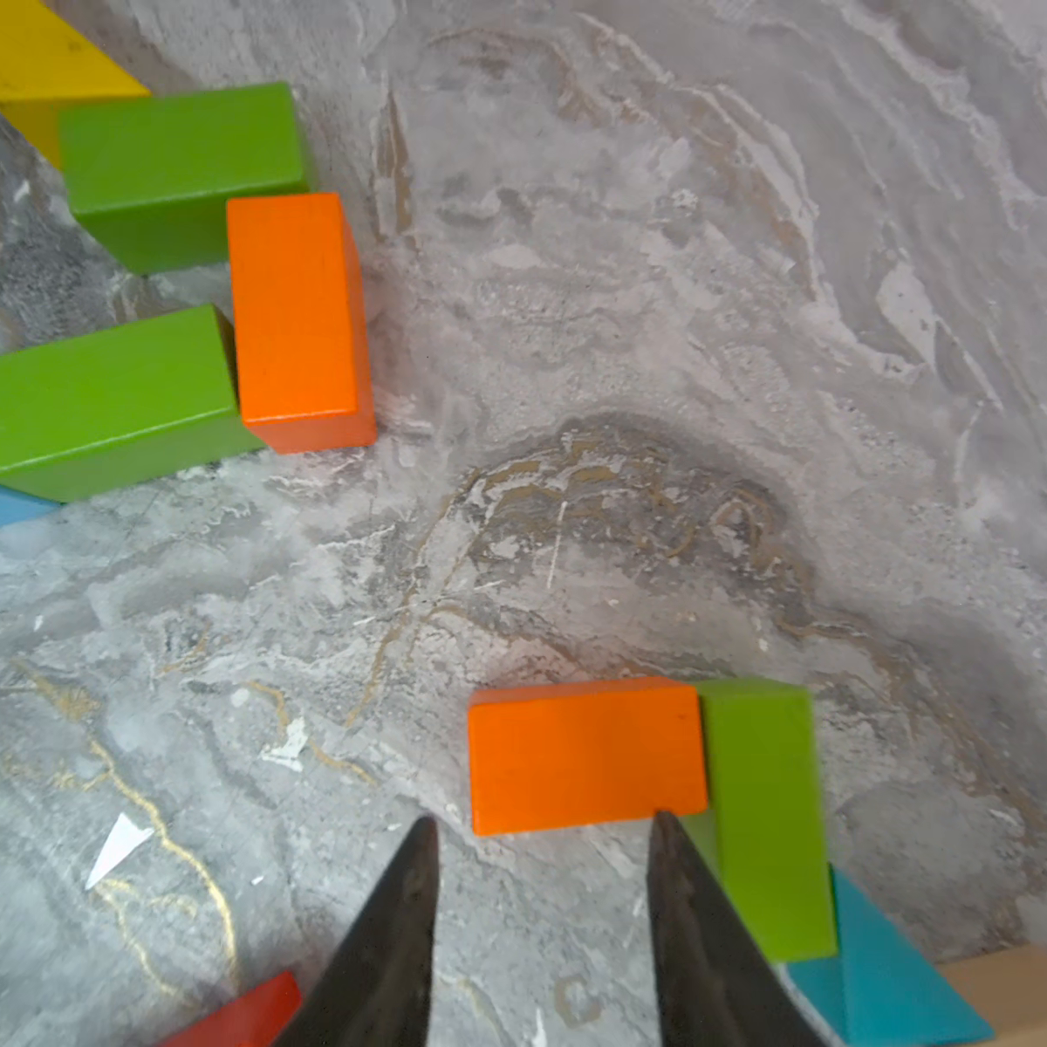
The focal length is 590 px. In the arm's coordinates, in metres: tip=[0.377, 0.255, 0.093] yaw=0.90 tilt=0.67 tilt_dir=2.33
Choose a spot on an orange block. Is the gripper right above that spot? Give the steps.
Orange block: pixel (580, 754)
Going straight down, the gripper lands at: (529, 779)
Gap right in the image ≈ 0.012 m
Gap up in the image ≈ 0.006 m
Image right, in the arm's axes = (cos(yaw), sin(yaw)) = (cos(0.90), sin(0.90)) = (0.622, 0.783)
Image up, in the arm's axes = (-sin(yaw), cos(yaw)) = (-0.783, 0.622)
Move = gap right * image right + gap up * image up = 0.012 * (0.622, 0.783) + 0.006 * (-0.783, 0.622) = (0.003, 0.013) m
Goal = tip + move = (0.377, 0.255) + (0.003, 0.013) = (0.380, 0.268) m
Length of the move = sqrt(0.003^2 + 0.013^2) = 0.013 m
Lined up (within 0.02 m)? 0.013 < 0.02, so yes
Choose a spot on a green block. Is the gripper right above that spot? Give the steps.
Green block: pixel (98, 412)
Going straight down, the gripper lands at: (529, 779)
Gap right in the image ≈ -0.110 m
Gap up in the image ≈ 0.082 m
Image right, in the arm's axes = (cos(yaw), sin(yaw)) = (cos(0.90), sin(0.90)) = (0.622, 0.783)
Image up, in the arm's axes = (-sin(yaw), cos(yaw)) = (-0.783, 0.622)
Move = gap right * image right + gap up * image up = -0.110 * (0.622, 0.783) + 0.082 * (-0.783, 0.622) = (-0.133, -0.035) m
Goal = tip + move = (0.377, 0.255) + (-0.133, -0.035) = (0.244, 0.220) m
Length of the move = sqrt((-0.133)^2 + (-0.035)^2) = 0.138 m
Lined up (within 0.02 m)? 0.138 >= 0.02, so no
